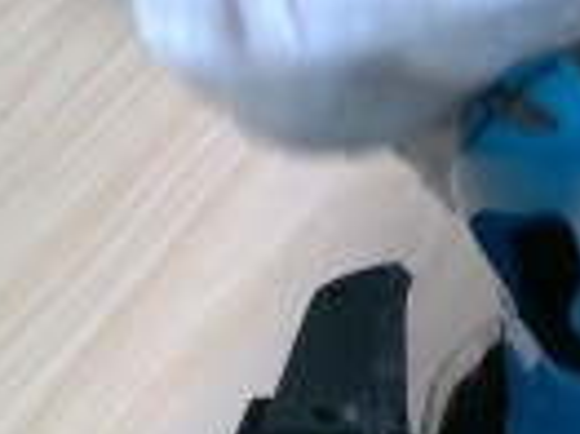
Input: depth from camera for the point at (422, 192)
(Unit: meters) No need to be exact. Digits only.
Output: 0.26
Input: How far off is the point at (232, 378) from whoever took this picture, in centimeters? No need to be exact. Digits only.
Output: 23
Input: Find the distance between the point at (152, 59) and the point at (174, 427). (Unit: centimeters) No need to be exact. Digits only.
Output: 13
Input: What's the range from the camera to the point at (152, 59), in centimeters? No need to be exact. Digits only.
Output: 31
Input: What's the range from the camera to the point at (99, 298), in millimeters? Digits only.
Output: 250
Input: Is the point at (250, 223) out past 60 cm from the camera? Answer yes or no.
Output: No.
